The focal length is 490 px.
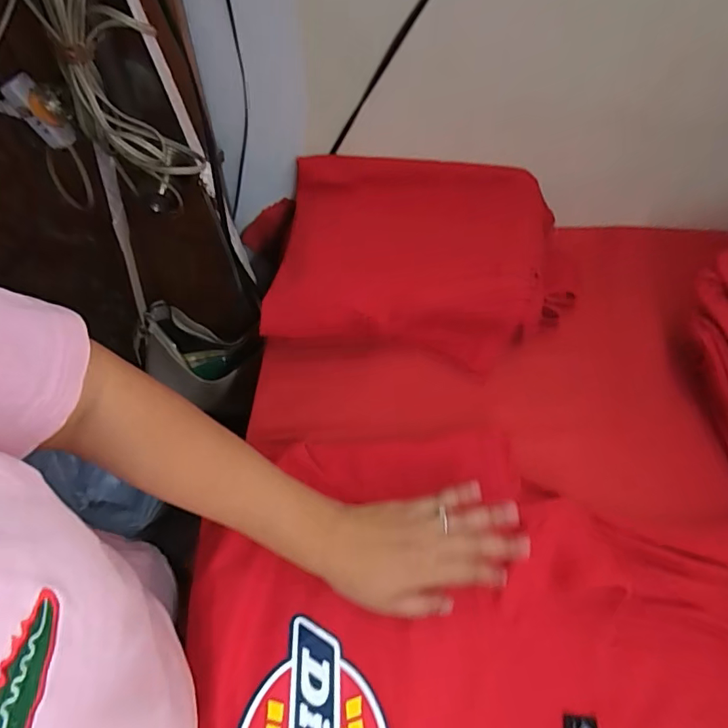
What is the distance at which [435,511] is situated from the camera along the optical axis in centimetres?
44.8

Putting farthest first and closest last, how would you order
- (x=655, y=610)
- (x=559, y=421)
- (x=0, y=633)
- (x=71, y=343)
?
1. (x=559, y=421)
2. (x=655, y=610)
3. (x=71, y=343)
4. (x=0, y=633)

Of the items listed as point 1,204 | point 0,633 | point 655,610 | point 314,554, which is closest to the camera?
point 0,633

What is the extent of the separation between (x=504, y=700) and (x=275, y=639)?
0.682 feet

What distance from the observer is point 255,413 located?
57.9 centimetres

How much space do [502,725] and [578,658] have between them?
88 mm

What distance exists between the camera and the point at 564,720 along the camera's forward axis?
41.6 cm

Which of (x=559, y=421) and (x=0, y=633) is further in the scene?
(x=559, y=421)

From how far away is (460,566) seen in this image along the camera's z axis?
41.7 cm

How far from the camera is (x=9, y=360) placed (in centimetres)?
26.2

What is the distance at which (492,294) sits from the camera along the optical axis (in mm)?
590

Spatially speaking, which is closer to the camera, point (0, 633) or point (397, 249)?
point (0, 633)

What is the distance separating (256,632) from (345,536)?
13.8 cm

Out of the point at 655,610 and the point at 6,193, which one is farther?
the point at 6,193

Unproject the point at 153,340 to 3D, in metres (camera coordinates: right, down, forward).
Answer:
(-0.332, -0.037, 0.764)

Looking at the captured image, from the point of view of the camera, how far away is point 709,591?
0.444 m

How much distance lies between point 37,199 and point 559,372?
72.7cm

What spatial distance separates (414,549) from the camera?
41.5 cm

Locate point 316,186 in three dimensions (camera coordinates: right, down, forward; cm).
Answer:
(-6.7, -24.9, 68.1)

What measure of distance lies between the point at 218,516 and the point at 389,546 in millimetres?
145

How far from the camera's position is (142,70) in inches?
20.60

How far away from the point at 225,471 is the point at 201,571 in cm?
14.9

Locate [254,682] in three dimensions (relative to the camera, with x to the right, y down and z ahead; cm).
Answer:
(-9.7, 28.1, 42.9)
